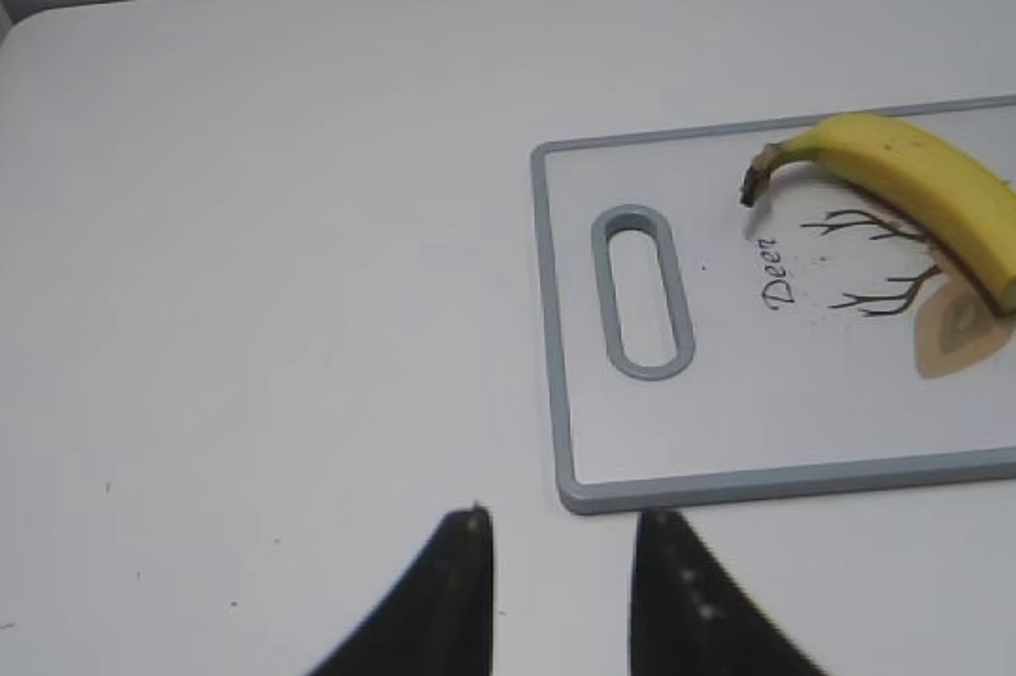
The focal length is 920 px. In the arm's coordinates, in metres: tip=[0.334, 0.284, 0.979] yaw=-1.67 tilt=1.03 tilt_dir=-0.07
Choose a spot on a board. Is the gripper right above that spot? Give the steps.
Board: at (692, 420)
Where the gripper would land: below the image
Gap right in the image ≈ 0.049 m
Gap up in the image ≈ 0.166 m
Image right, in the arm's axes = (cos(yaw), sin(yaw)) = (cos(-1.67), sin(-1.67)) = (-0.099, -0.995)
Image up, in the arm's axes = (-sin(yaw), cos(yaw)) = (0.995, -0.099)
Move = gap right × image right + gap up × image up = 0.049 × (-0.099, -0.995) + 0.166 × (0.995, -0.099) = (0.160, -0.065) m
Goal = tip + move = (0.334, 0.284) + (0.160, -0.065) = (0.494, 0.219) m
Distance to move = √(0.160² + (-0.065)²) = 0.173 m
Lined up (within 0.02 m)? 0.173 ≥ 0.02, so no
